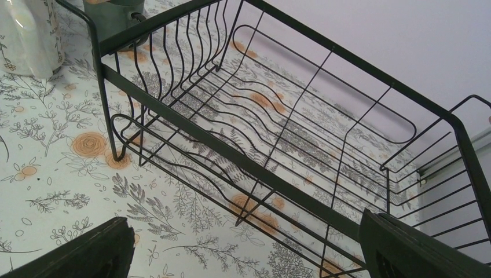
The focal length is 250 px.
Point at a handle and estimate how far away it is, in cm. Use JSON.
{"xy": [19, 11], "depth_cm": 26.6}
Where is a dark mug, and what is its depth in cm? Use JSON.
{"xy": [114, 14], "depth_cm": 37.9}
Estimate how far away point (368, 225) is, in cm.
9.1
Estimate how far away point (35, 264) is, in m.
0.06
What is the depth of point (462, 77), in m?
0.46
